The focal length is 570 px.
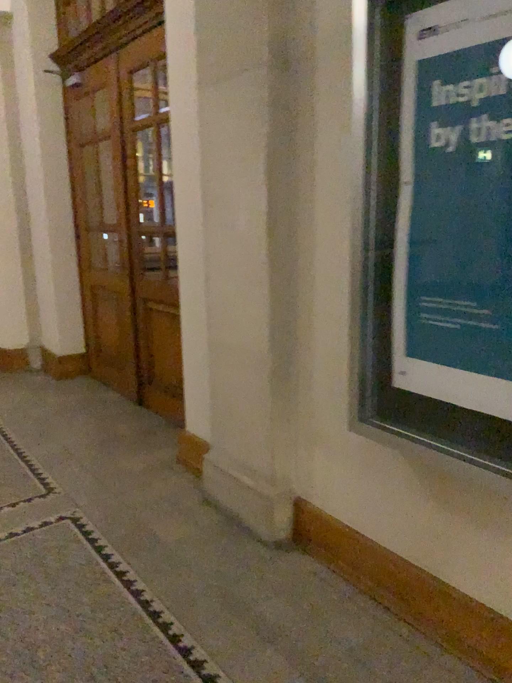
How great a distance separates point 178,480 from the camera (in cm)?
329

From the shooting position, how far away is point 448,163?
66.5 inches

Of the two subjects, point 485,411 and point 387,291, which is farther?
point 387,291

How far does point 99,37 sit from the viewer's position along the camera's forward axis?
413 cm

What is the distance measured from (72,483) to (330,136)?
92.5 inches

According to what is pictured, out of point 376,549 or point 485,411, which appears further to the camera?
point 376,549

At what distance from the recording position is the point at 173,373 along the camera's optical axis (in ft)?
13.5

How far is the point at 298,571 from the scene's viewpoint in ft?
7.99

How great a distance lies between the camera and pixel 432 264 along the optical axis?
70.0 inches

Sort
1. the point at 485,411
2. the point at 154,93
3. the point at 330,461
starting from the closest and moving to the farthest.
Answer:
1. the point at 485,411
2. the point at 330,461
3. the point at 154,93

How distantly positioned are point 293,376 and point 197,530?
0.93 m

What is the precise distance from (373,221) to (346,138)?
0.98 feet

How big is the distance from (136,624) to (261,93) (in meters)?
2.13

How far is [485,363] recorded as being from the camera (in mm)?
1692

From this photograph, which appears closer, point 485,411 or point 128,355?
point 485,411

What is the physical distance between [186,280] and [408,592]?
6.30ft

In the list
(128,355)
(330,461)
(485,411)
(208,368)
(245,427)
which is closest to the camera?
(485,411)

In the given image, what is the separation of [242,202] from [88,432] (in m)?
2.28

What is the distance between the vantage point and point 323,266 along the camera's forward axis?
2348 mm

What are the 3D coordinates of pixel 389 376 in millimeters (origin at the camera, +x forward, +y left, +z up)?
(2000, -473, -148)

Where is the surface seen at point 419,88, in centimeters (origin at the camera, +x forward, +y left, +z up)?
(174, -50, 75)

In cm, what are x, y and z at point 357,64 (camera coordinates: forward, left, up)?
(181, -33, 86)

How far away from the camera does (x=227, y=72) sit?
2428 mm
